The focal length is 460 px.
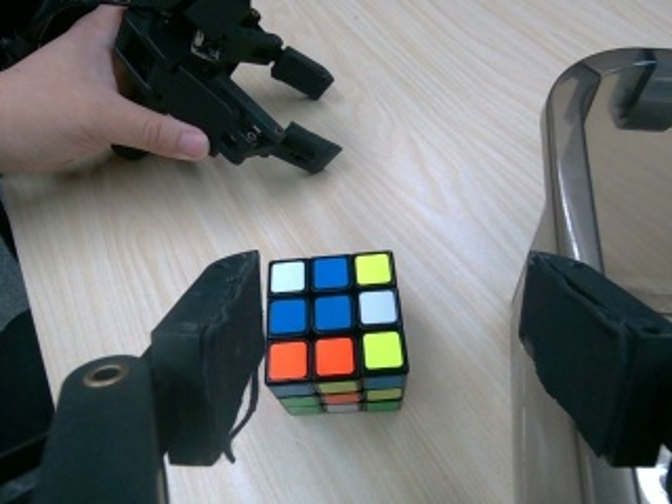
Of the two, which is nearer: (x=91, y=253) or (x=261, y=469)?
(x=261, y=469)

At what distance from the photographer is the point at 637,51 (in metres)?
0.151

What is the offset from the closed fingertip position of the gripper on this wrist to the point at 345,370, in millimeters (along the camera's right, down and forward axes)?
(-9, 39, 64)

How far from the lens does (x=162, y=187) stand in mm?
309

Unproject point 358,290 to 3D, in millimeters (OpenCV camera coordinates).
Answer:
(10, 17, 194)

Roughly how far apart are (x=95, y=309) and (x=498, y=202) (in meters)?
0.247

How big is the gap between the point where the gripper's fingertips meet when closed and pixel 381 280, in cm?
8.3

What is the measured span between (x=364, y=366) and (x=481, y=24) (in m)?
0.331

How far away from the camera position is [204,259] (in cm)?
27.7

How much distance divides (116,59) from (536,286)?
0.814 feet

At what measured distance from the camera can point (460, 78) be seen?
0.344 metres

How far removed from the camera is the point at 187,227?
0.290 metres

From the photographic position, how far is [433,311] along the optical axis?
247mm

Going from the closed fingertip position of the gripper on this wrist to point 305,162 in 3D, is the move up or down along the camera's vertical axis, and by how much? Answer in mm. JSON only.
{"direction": "up", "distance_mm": 62}

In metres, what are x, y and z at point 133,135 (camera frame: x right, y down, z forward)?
(-0.107, -0.062, 0.244)

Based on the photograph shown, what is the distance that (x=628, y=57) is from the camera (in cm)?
15.0

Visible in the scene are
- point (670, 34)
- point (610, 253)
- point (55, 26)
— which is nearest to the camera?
point (610, 253)

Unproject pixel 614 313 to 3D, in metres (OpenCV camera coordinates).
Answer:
(0.044, 0.010, 0.071)

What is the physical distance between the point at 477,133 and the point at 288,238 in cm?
15.1

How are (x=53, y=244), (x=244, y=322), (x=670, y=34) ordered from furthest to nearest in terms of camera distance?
(x=670, y=34)
(x=53, y=244)
(x=244, y=322)

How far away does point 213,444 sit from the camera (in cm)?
7.3

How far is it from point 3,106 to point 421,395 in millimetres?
256

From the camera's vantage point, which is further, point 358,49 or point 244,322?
point 358,49

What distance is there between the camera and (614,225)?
215 mm

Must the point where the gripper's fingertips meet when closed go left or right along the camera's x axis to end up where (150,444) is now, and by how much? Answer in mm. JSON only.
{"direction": "left", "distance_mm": 34}

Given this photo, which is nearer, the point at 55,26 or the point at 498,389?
the point at 498,389
